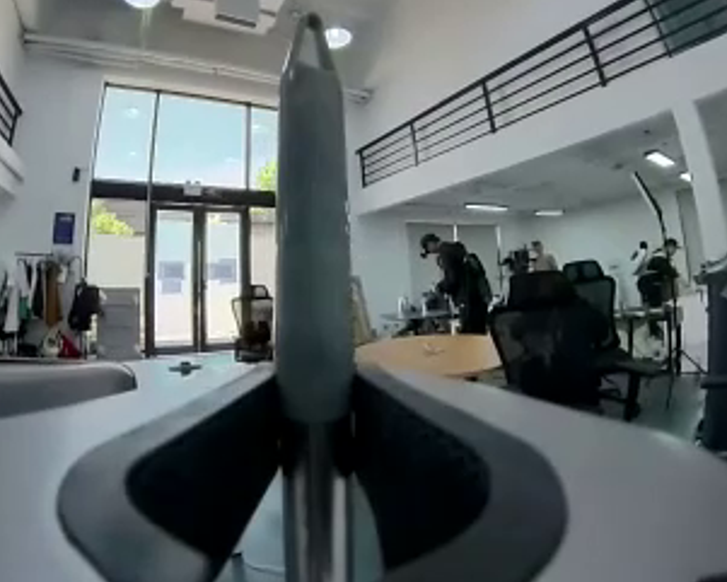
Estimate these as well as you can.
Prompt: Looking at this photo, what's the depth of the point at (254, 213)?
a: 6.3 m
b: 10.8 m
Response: a

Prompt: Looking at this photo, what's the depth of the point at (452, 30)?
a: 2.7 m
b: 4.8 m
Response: b

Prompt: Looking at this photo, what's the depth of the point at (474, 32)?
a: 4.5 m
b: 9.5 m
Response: a

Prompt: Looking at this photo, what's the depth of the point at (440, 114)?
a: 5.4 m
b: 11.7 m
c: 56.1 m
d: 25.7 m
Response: a

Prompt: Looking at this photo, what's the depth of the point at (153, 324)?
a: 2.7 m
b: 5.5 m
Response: b

